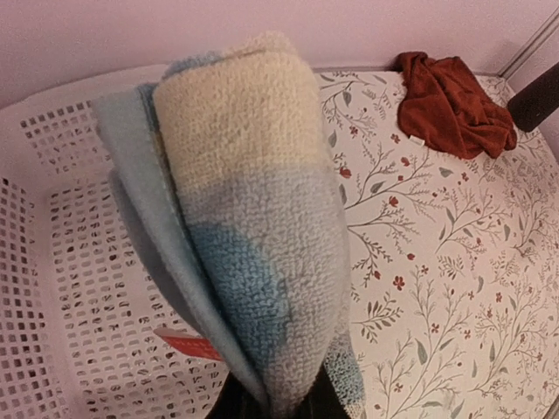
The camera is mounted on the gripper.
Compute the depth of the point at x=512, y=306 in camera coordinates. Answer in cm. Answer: 34.7 cm.
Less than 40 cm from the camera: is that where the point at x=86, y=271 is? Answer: Yes.
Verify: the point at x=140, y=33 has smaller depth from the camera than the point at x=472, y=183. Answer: Yes.
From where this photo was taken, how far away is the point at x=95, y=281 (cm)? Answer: 25.0 cm.
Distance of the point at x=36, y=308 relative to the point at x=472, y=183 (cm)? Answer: 61.0 cm.
